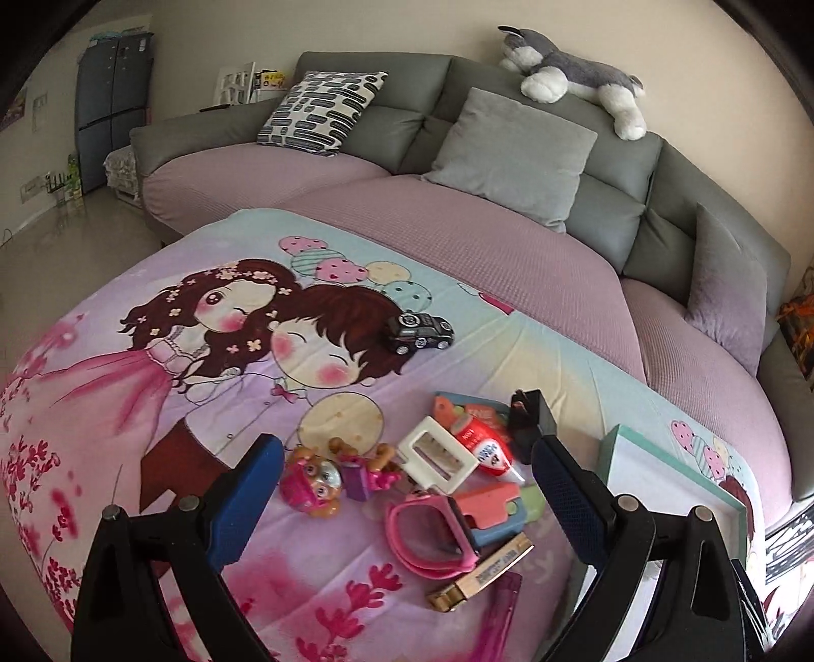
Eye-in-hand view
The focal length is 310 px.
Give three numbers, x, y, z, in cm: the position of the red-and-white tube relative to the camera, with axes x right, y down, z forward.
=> [5.4, 6.7, 21.4]
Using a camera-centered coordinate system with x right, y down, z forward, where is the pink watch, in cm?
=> [1.9, 12.3, 18.9]
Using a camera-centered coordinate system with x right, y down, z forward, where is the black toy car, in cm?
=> [1.3, -1.7, 29.0]
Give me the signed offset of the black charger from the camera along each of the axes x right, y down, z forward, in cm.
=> [9.4, 5.1, 21.9]
